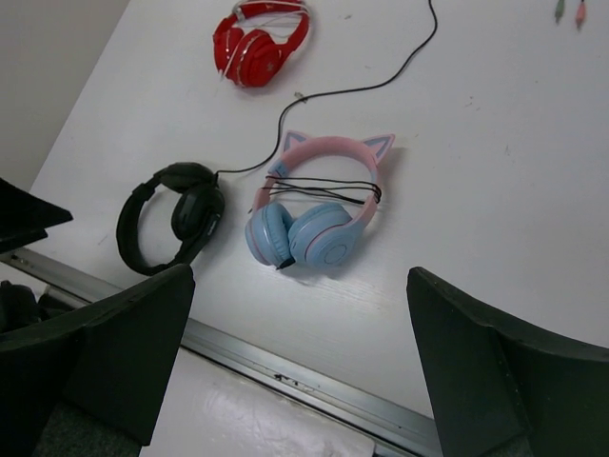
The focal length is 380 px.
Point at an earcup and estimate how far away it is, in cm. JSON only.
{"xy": [269, 224], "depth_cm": 46.6}
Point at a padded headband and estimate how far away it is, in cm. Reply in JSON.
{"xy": [368, 151], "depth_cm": 49.9}
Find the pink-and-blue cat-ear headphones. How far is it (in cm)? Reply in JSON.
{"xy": [318, 240], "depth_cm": 44.0}
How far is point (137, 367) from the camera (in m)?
0.103
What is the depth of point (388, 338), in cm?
45.0
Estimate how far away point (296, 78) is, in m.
0.626
